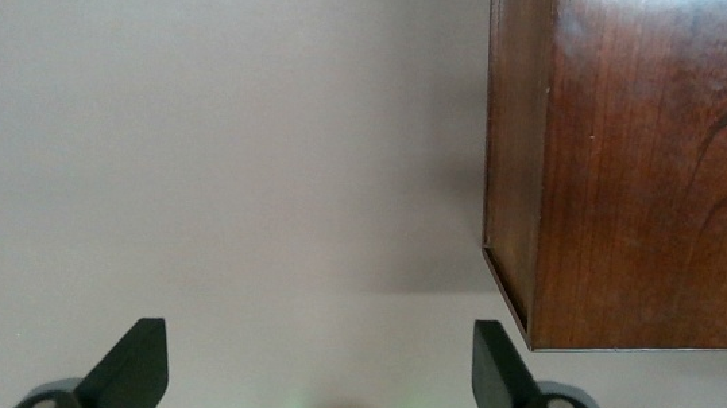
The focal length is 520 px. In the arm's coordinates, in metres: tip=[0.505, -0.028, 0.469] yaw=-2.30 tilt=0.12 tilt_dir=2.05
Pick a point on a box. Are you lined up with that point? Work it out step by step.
Box: pixel (631, 216)
Where the gripper would land: (361, 122)
Offset right in the image ≈ 0.226 m
Offset up in the image ≈ -0.047 m
Image right, in the arm's axes = (cos(yaw), sin(yaw)) = (cos(-2.30), sin(-2.30)) = (-0.666, -0.746)
Image up, in the arm's axes = (-sin(yaw), cos(yaw)) = (0.746, -0.666)
Move = offset right · image right + offset up · image up = 0.226 · (-0.666, -0.746) + (-0.047) · (0.746, -0.666) = (-0.186, -0.137) m
New position = tip + move = (0.505, -0.028) + (-0.186, -0.137) = (0.319, -0.165) m
Length of the move = √((-0.186)² + (-0.137)²) = 0.231 m
Lined up (within 0.02 m)? 0.231 ≥ 0.02, so no
